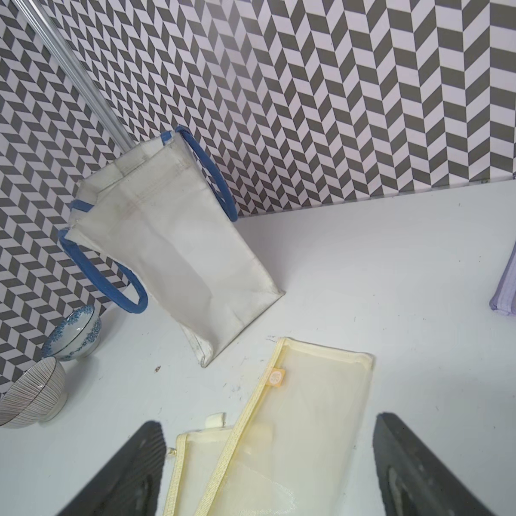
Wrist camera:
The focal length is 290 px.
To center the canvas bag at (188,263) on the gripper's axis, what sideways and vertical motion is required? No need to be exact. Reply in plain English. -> It's 0.08 m left and 0.06 m down in the gripper's frame.
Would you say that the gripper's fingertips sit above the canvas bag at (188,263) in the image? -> No.
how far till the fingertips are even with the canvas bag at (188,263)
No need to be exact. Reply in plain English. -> 0.26 m or so.
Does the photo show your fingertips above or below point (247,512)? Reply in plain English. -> In the photo, the fingertips are above point (247,512).
